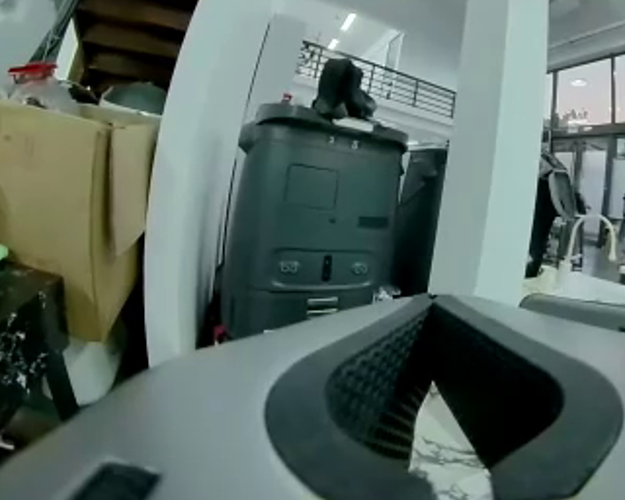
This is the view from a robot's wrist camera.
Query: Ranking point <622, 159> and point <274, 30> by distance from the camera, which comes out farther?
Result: Point <622, 159>
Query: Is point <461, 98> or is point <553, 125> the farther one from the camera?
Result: Point <553, 125>
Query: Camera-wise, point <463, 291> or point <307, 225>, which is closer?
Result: Point <463, 291>
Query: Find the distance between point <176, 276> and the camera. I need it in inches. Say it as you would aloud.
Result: Thirty-three inches
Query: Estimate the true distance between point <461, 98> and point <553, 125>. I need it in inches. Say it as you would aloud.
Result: Two hundred sixty-one inches
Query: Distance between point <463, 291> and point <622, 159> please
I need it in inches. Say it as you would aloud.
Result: Two hundred thirty-seven inches
